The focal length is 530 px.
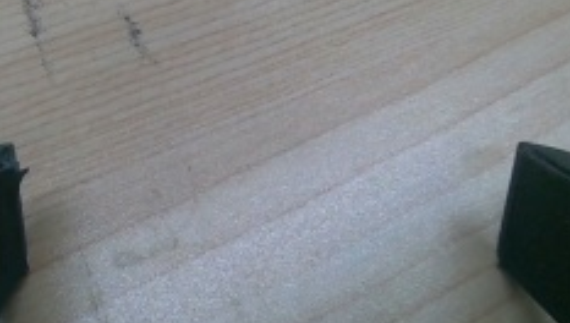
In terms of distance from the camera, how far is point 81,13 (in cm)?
12.0

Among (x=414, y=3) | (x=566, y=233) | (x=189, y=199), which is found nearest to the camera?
(x=566, y=233)

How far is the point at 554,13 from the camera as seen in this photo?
0.447 feet

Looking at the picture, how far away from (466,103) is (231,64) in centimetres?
5.2

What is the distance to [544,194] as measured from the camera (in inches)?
3.38

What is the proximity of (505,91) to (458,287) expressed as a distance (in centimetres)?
4.7

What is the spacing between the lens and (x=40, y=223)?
0.099 meters

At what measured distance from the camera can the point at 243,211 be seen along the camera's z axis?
0.345 feet

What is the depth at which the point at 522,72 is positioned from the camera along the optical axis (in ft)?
0.419

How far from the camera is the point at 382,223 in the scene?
0.354ft

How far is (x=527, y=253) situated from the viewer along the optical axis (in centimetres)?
9.1

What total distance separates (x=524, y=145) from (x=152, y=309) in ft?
0.225

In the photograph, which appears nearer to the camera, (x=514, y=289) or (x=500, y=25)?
(x=514, y=289)

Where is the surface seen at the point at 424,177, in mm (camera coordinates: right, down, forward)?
(28, 3, 113)

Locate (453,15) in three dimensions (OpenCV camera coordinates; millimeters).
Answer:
(39, -35, 132)

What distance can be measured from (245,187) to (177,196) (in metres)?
0.014

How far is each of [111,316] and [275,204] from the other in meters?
0.038

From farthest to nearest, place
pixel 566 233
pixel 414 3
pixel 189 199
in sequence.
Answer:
pixel 414 3 → pixel 189 199 → pixel 566 233

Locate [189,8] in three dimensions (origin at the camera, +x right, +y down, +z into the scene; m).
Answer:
(-0.023, -0.037, 0.124)

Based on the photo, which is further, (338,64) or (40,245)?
(338,64)

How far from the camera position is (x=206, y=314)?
0.316 feet

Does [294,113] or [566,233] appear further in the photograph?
[294,113]
